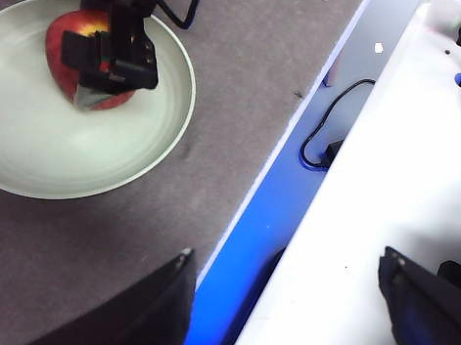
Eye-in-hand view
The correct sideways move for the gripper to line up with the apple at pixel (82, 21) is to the left.
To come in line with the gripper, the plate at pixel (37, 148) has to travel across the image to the right.
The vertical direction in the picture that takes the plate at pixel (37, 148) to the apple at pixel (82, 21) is up.
